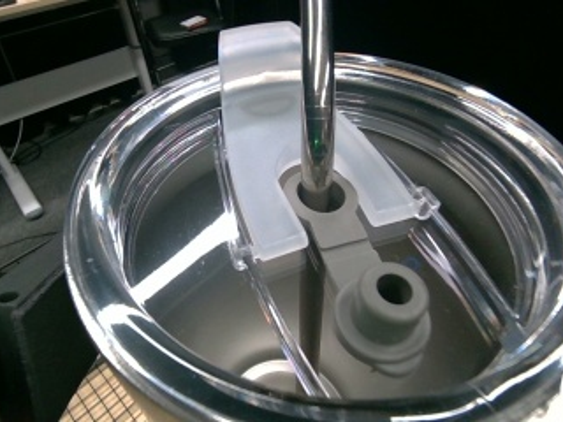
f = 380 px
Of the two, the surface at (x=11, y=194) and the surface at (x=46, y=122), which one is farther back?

surface at (x=46, y=122)

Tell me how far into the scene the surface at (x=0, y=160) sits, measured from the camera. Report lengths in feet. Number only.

5.3

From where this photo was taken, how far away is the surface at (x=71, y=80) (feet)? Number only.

5.8

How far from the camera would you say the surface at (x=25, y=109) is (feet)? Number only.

5.5

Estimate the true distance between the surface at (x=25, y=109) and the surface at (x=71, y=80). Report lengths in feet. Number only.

0.8

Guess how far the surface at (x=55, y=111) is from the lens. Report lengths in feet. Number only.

6.6

